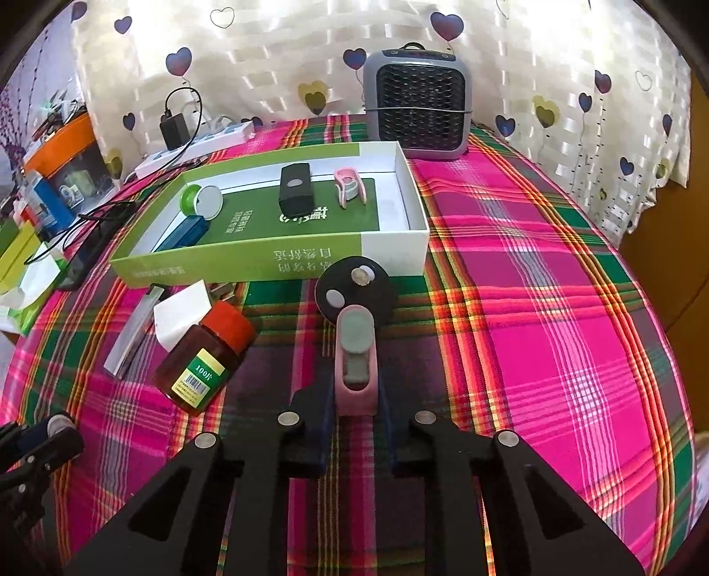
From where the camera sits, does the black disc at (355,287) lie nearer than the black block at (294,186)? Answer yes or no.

Yes

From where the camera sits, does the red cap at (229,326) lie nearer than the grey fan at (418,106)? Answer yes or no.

Yes

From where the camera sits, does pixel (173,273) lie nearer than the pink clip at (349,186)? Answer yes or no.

Yes

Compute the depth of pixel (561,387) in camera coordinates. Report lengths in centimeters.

11.0 cm

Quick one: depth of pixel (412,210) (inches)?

7.1 in

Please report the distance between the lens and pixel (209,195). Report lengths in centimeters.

21.2 cm

